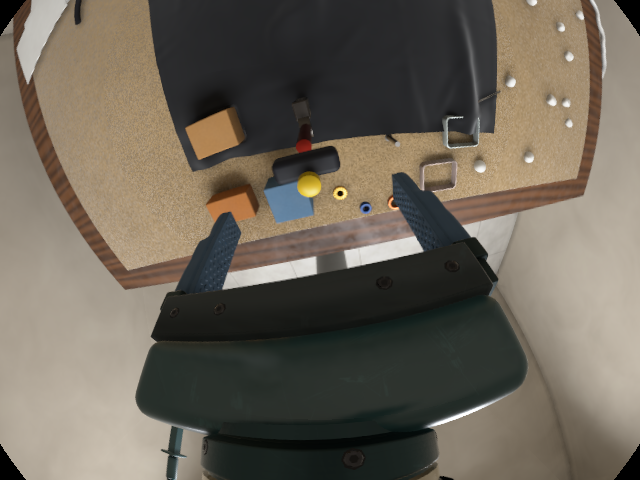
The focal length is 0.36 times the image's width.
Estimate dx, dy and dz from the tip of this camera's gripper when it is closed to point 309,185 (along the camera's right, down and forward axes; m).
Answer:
(-0.003, -0.020, 0.032)

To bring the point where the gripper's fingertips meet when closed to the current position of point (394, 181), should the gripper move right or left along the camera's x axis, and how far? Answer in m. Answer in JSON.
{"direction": "right", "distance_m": 0.052}

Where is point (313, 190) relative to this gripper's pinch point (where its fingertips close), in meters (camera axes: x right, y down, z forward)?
(0.000, -0.017, 0.035)

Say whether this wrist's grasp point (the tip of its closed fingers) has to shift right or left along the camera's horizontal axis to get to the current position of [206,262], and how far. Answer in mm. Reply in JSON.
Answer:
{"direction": "left", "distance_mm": 54}

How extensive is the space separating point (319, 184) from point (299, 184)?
1.6cm

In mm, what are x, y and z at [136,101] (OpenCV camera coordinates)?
(-394, -297, 313)

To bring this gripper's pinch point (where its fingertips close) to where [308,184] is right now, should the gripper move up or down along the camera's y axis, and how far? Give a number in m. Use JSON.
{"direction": "up", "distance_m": 0.021}

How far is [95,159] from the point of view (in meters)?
0.369

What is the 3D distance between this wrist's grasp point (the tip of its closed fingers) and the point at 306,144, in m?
0.091

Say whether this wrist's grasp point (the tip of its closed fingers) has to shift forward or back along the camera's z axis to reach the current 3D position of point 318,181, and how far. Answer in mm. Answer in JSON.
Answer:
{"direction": "forward", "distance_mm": 33}

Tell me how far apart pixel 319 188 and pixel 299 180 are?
0.018m

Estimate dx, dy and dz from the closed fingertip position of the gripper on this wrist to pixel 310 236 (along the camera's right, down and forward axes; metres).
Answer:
(-0.018, 0.015, 0.418)

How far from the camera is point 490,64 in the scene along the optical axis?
287 mm

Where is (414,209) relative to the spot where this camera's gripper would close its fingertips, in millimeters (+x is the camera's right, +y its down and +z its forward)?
(54, 9, -41)

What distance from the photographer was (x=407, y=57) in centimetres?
30.6

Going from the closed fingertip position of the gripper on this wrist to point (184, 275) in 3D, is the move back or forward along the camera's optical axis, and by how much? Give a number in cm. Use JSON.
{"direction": "back", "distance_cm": 4.7}

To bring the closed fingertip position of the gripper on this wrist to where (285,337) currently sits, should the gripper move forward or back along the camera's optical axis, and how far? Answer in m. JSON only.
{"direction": "back", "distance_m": 0.095}

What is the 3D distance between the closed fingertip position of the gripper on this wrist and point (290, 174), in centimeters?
5.5

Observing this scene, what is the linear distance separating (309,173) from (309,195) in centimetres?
1.9

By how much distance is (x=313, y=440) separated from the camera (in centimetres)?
2.9
